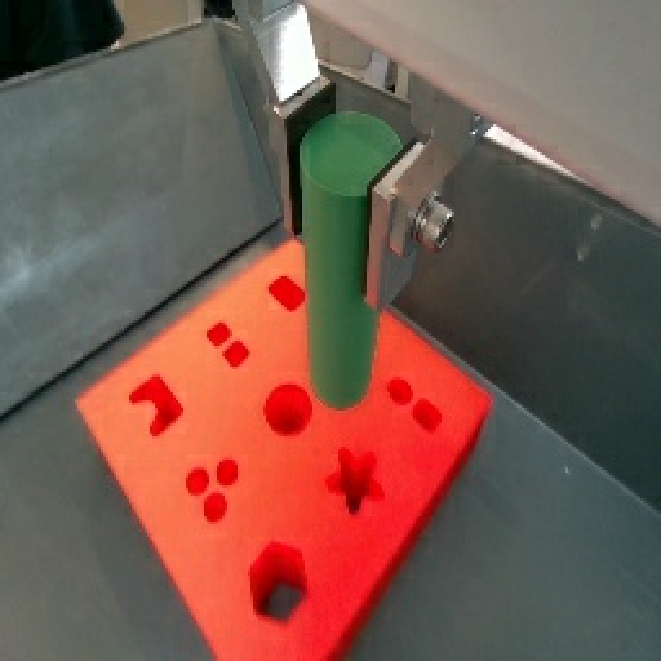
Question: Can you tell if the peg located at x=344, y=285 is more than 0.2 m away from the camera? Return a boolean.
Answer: false

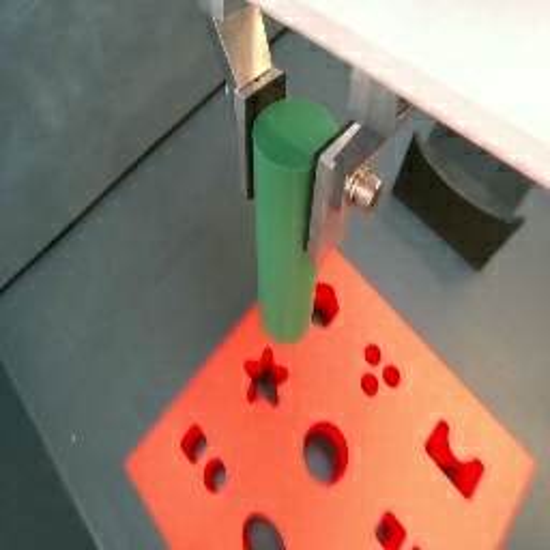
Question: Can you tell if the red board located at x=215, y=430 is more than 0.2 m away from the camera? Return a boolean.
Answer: true

